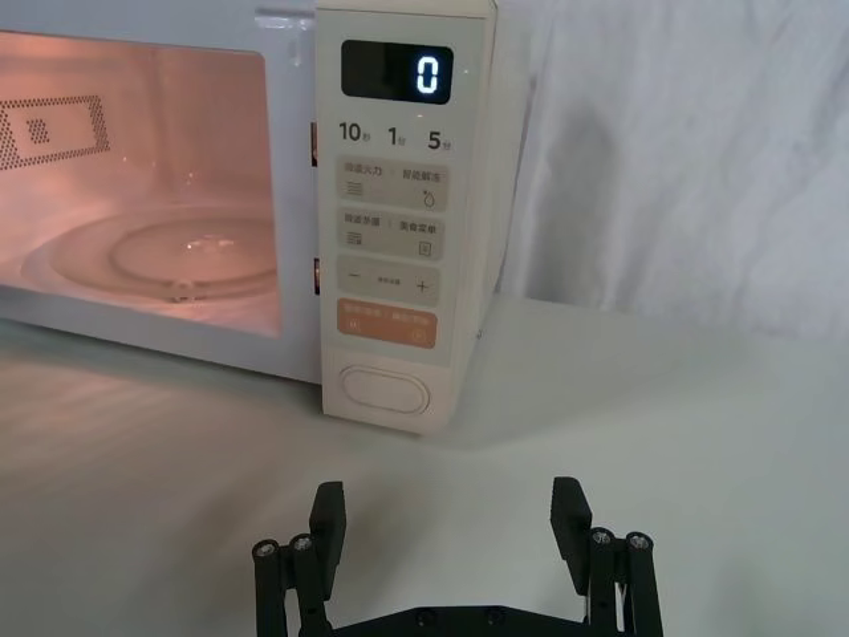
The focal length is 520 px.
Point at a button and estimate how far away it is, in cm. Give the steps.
Position in the image: (376, 388)
Edges: (341, 381), (428, 398)
Size in pixels = √((428 - 341)² + (398 - 381)²) = 89 px
Actual size ≈ 5.5 cm
Distance = focal length · actual size / size in pixels = 520 · 5.5 / 89 = 32.1 cm
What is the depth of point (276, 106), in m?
0.258
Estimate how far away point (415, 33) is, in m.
0.229
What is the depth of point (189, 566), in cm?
25.2
